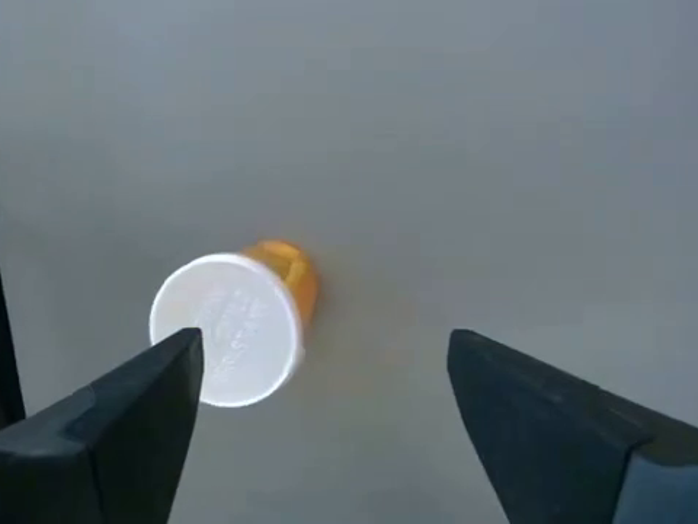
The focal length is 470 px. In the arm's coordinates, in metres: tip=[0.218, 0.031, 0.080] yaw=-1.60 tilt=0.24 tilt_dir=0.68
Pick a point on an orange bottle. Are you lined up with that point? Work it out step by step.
Orange bottle: at (237, 323)
Going straight down, the gripper lands at: (342, 278)
Offset right in the picture ~ -0.028 m
Offset up in the picture ~ -0.002 m
Picture right, in the arm's axes = (cos(yaw), sin(yaw)) = (cos(-1.60), sin(-1.60)) = (-0.029, -1.000)
Picture up, in the arm's axes = (-sin(yaw), cos(yaw)) = (1.000, -0.029)
Move = offset right * picture right + offset up * picture up = -0.028 * (-0.029, -1.000) + (-0.002) * (1.000, -0.029) = (-0.001, 0.028) m
Goal = tip + move = (0.218, 0.031) + (-0.001, 0.028) = (0.217, 0.059) m
Length of the move = sqrt((-0.001)**2 + 0.028**2) = 0.028 m
Lined up (within 0.02 m)? 0.028 >= 0.02, so no
